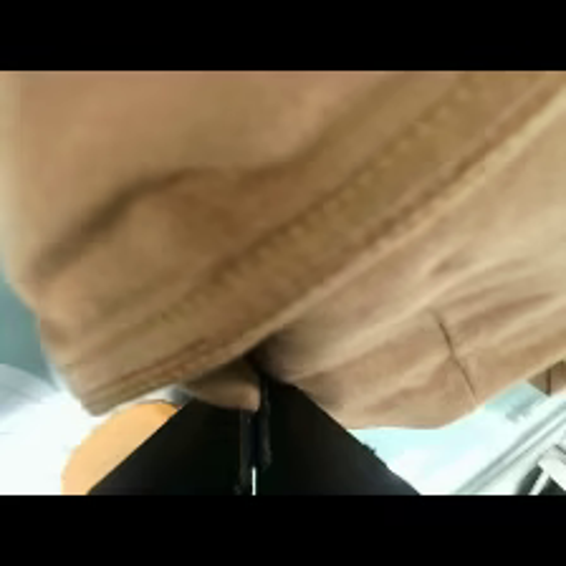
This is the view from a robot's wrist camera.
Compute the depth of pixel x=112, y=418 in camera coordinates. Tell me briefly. In camera coordinates, pixel x=112, y=418 has a depth of 0.162 m.
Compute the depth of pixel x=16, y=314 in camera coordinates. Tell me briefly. In camera coordinates, pixel x=16, y=314 has a depth of 0.130 m.
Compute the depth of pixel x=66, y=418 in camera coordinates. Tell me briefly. In camera coordinates, pixel x=66, y=418 has a depth of 0.153 m.
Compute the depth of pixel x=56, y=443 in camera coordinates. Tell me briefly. In camera coordinates, pixel x=56, y=443 has a depth of 0.154 m.
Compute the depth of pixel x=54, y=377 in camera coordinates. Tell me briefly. In camera coordinates, pixel x=54, y=377 has a depth of 0.145 m.
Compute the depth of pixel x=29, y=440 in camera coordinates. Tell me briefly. In camera coordinates, pixel x=29, y=440 has a depth of 0.148 m.
